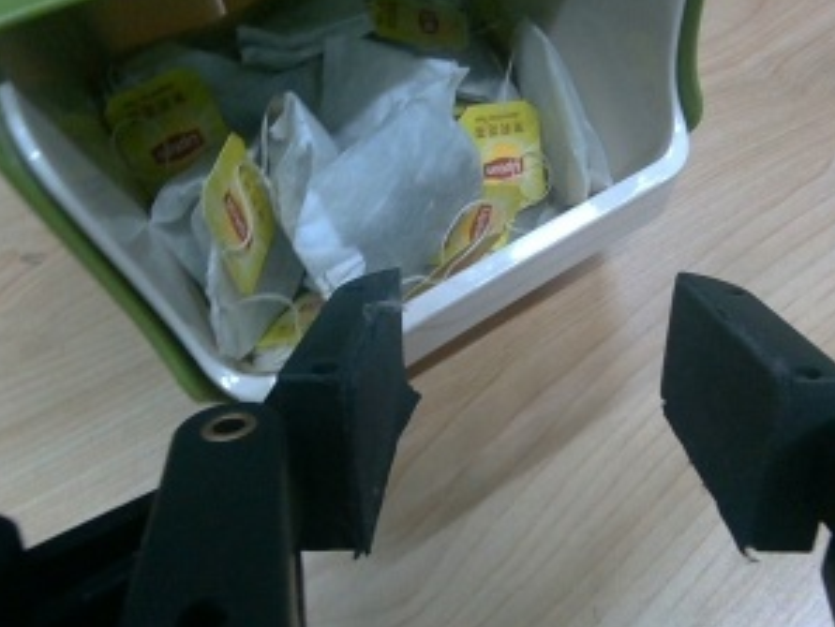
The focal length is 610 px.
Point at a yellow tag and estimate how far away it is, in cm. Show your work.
Location: (237, 215)
Edges: (223, 146), (255, 286)
Size in the image = √((255 - 223)² + (286 - 146)²) = 144 px
Actual size ≈ 3.2 cm
Distance from the camera = focal length × actual size / size in the image = 610 × 3.2 / 144 = 13.6 cm
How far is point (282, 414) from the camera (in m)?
0.073
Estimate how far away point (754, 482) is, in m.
0.079
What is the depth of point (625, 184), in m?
0.154
